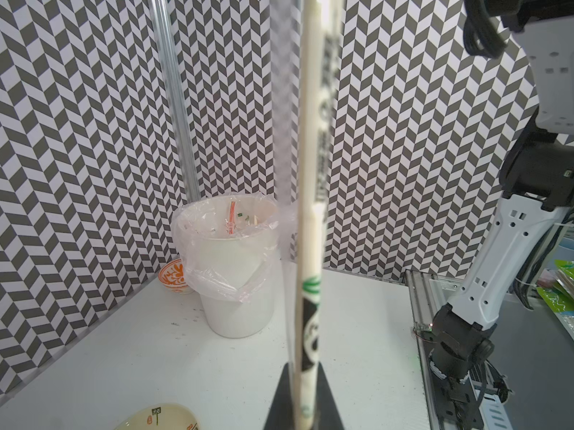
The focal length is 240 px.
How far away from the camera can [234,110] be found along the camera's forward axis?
0.66 m

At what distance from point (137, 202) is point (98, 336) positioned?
0.962 feet

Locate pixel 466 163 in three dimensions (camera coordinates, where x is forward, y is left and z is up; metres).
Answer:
(0.566, -0.416, 0.112)

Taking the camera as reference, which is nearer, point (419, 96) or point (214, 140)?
point (419, 96)

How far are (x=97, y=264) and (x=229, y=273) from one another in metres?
0.35

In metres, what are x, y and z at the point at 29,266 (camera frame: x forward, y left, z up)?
(0.425, 0.451, -0.086)

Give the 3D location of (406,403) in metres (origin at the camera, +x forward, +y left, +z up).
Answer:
(0.404, -0.209, -0.312)

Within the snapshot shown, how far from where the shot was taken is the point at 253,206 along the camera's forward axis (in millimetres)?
534

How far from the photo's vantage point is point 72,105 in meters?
0.47

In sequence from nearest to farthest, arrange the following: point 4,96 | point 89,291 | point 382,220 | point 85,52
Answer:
point 4,96
point 85,52
point 89,291
point 382,220

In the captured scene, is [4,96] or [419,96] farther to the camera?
[419,96]

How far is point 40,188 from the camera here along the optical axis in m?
0.43

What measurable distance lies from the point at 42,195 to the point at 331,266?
687 mm

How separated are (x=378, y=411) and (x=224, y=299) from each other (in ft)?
1.04

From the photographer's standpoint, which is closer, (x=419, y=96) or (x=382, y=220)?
(x=419, y=96)

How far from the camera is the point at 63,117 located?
1.487 feet

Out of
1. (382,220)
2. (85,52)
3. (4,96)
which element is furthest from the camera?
(382,220)

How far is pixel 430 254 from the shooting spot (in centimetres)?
66.9

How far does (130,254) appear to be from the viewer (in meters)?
0.61

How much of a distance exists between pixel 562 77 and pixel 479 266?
23.5 cm

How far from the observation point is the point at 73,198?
48.0cm

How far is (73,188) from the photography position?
478 mm

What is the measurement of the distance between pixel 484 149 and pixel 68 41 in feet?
2.77
